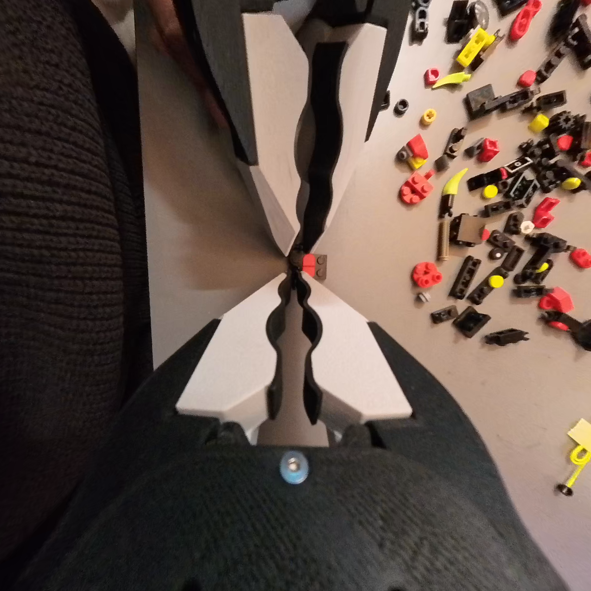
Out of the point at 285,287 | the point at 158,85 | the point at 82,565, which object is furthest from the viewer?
the point at 158,85

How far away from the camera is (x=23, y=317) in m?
0.11

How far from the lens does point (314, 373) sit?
0.243 ft

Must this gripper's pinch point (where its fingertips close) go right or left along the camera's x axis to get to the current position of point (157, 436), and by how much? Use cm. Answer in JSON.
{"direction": "left", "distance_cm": 3.2}

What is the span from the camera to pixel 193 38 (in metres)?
0.07

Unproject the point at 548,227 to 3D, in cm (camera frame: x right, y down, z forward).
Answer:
(17.0, -4.6, 16.7)

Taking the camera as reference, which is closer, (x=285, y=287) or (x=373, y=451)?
(x=373, y=451)

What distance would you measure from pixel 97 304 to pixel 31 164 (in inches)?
2.49

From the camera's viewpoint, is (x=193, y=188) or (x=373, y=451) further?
(x=193, y=188)

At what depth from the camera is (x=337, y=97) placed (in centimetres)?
10.0

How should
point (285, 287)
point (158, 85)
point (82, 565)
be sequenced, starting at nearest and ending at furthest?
point (82, 565) → point (285, 287) → point (158, 85)

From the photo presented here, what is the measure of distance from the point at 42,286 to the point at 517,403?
290 millimetres

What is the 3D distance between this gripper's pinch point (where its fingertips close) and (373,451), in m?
0.11

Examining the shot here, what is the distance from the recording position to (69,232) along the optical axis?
4.41 inches

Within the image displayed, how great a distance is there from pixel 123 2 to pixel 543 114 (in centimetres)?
27.1

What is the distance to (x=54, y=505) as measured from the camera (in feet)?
0.51

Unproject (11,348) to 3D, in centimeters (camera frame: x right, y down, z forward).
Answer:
(-12.5, 2.3, 10.9)

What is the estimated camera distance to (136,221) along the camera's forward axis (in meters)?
0.16

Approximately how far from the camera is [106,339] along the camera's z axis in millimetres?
133

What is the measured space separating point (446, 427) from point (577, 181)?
199mm

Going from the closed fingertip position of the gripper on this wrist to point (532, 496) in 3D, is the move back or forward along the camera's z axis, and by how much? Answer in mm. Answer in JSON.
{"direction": "forward", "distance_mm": 31}

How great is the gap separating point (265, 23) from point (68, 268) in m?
0.12

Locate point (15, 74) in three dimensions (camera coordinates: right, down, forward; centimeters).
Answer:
(-10.9, -8.6, 9.7)

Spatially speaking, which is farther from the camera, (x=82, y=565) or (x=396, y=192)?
(x=396, y=192)

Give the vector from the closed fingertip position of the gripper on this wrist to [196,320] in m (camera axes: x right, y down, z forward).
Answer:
(-0.065, 0.031, 0.011)

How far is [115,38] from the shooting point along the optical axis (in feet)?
0.50

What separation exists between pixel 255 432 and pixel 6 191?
174mm
